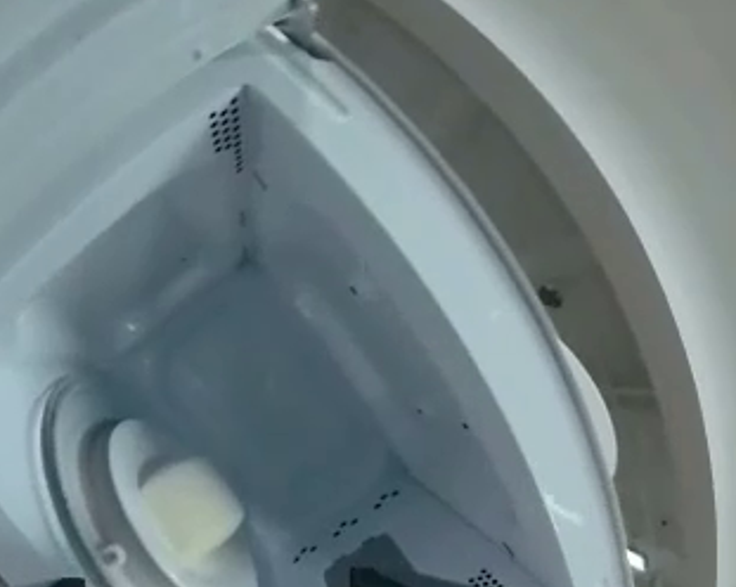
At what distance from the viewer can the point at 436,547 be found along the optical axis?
0.785ft

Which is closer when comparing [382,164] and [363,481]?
[382,164]

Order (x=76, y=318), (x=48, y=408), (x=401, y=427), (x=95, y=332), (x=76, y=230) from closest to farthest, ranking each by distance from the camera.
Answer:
1. (x=76, y=230)
2. (x=48, y=408)
3. (x=76, y=318)
4. (x=95, y=332)
5. (x=401, y=427)

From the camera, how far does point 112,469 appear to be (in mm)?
133

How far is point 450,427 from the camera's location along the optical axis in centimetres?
24.5

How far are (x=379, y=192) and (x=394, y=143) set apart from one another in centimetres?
2.0

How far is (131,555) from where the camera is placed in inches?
4.26

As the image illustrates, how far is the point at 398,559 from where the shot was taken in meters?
0.242

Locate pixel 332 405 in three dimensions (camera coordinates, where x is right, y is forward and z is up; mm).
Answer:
(-32, 357, -113)

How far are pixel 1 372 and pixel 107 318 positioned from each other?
0.403ft

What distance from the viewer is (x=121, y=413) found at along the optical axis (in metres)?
0.213

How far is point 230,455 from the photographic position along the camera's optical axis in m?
0.317

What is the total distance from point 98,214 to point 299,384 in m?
0.274

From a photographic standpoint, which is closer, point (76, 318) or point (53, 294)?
point (53, 294)

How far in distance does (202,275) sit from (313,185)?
0.205 meters

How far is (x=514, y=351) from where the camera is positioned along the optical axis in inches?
5.32

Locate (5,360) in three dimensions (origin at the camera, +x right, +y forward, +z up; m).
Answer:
(-0.174, 0.114, -0.022)

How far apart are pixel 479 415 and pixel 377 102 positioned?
12.1cm

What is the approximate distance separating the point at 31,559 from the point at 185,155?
171mm

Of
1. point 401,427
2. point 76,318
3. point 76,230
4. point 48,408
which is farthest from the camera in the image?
point 401,427

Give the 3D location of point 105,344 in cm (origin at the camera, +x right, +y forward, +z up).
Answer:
(-21.1, 23.8, -3.2)

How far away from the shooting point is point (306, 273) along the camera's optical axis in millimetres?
291

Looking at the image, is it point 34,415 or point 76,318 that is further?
point 76,318
